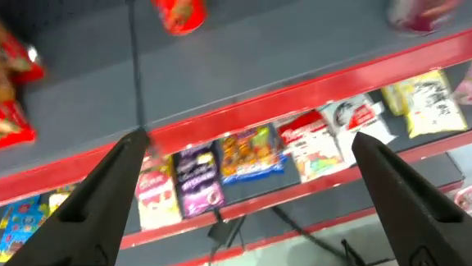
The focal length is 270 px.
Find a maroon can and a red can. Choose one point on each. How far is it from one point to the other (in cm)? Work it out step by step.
Maroon can: at (417, 16), depth ≈ 30.7 cm
Red can: at (183, 12), depth ≈ 37.8 cm
Gap in the image plane ≈ 28.8 cm
Depth gap = 37.8 - 30.7 = 7.1 cm
Straight-line distance = sqrt(gap in the image plane^2 + depth gap^2) = sqrt(28.8^2 + 7.1^2) = 29.7 cm
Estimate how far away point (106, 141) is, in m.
0.338
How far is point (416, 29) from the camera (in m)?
0.321
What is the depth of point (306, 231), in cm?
101.5
